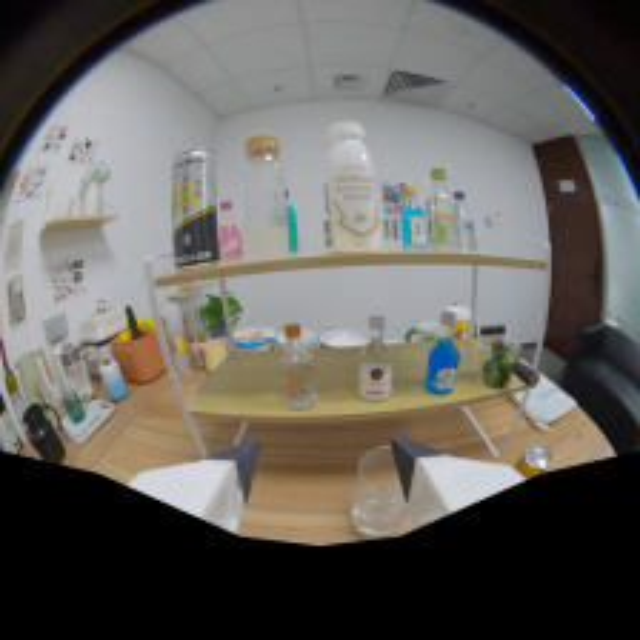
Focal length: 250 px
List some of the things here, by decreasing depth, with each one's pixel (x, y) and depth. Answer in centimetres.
- green plant: [212, 312], 140.3 cm
- white bottle: [178, 350], 72.3 cm
- orange basket: [141, 361], 60.9 cm
- pink bottle: [230, 238], 34.0 cm
- two-tier wooden rack: [244, 387], 33.2 cm
- blue bottle: [415, 235], 31.7 cm
- clear bottle with grey cap: [375, 361], 26.4 cm
- clear bottle with orange cap: [295, 364], 26.3 cm
- blue bottle: [444, 361], 26.1 cm
- glass bottle with tan lid: [267, 215], 22.9 cm
- black and yellow can: [195, 235], 22.8 cm
- clear bottle with green cap: [444, 221], 21.9 cm
- white bottle: [352, 178], 20.8 cm
- clear drinking glass: [378, 507], 19.0 cm

